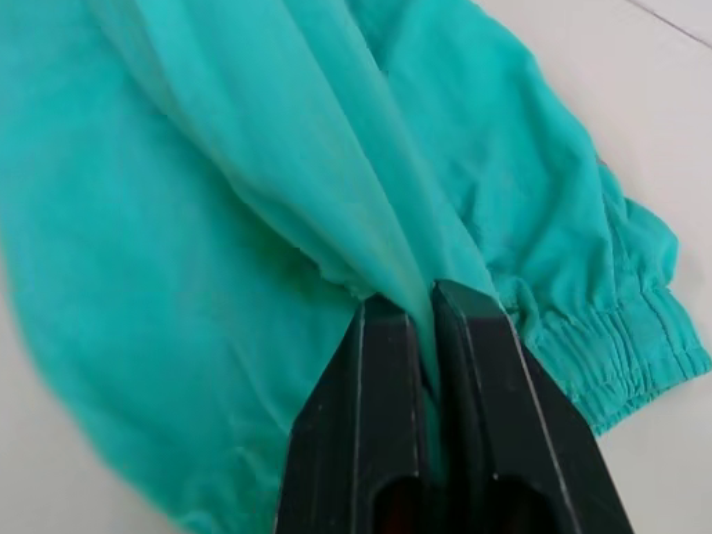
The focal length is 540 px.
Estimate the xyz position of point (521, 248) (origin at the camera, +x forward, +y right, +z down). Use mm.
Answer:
(161, 50, -6)

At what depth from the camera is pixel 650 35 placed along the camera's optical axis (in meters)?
0.206

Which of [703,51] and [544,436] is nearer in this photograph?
[544,436]

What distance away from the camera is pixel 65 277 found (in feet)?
0.605

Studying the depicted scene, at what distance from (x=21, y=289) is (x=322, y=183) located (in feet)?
0.459

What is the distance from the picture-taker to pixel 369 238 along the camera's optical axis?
89 millimetres

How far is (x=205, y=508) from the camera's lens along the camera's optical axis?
145 mm

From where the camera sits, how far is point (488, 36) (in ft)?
0.651

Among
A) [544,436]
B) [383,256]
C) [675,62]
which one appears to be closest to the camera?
[544,436]

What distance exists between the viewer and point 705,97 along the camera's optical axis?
0.188 m

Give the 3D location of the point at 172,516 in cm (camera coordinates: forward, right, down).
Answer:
(14.9, -5.0, 6.8)

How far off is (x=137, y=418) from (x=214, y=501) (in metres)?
0.036

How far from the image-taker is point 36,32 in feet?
0.749

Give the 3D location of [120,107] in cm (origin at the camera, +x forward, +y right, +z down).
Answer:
(20.8, -8.8, -6.0)

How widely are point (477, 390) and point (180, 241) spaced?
14.2 cm

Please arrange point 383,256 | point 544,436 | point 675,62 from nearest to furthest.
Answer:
1. point 544,436
2. point 383,256
3. point 675,62

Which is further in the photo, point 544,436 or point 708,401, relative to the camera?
point 708,401

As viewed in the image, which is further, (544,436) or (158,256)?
(158,256)

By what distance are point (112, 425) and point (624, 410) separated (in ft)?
0.480

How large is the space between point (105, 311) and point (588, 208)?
0.154 metres

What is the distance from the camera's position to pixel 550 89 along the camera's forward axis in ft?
0.604

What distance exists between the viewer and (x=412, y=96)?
191 millimetres

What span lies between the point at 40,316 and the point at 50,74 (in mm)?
102
